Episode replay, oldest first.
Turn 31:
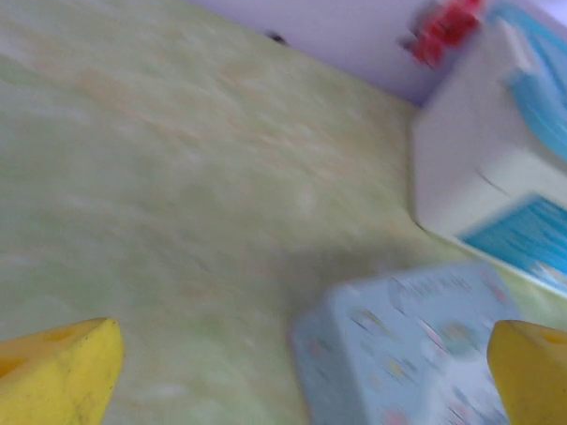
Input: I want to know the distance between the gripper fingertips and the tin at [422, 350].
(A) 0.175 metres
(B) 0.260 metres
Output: (A) 0.175 metres
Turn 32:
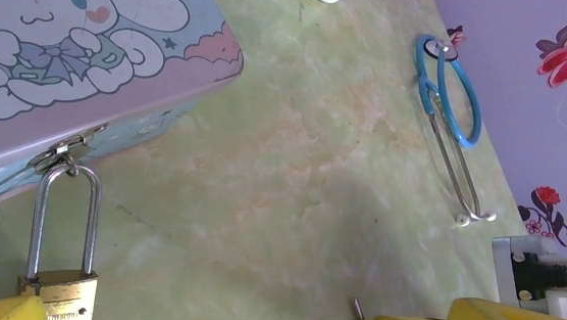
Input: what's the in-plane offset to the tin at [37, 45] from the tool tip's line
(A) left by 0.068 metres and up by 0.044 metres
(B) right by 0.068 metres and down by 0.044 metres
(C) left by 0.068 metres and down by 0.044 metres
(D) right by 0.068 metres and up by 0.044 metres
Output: (A) left by 0.068 metres and up by 0.044 metres
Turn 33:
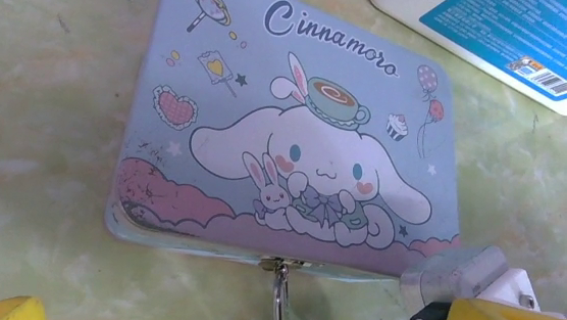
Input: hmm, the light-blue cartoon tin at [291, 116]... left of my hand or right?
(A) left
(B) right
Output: (B) right
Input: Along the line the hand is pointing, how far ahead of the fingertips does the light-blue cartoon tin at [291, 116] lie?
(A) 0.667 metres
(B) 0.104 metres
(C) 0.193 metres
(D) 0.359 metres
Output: (B) 0.104 metres
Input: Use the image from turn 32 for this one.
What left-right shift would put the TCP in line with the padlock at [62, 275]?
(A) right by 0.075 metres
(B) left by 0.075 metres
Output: (B) left by 0.075 metres
